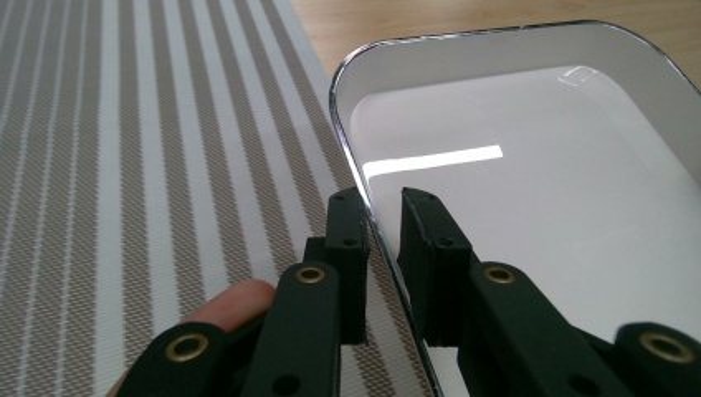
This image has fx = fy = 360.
(1) At what distance from the camera does the point at (205, 108) appear? Use millimetres.
Solution: Looks like 233 mm.
(2) I want to know how far the placemat seen at (124, 166) is from the point at (144, 272). Use millimetres.
Solution: Straight line: 69 mm.
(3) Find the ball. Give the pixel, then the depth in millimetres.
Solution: I can't find the ball in this picture.
